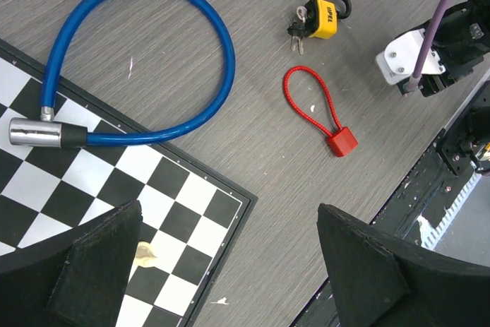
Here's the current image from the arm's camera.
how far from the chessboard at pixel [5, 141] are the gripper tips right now Looks like 0.246 metres.
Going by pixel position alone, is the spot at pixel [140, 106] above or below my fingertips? In the photo, the spot at pixel [140, 106] is above the fingertips.
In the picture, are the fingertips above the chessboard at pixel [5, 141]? No.
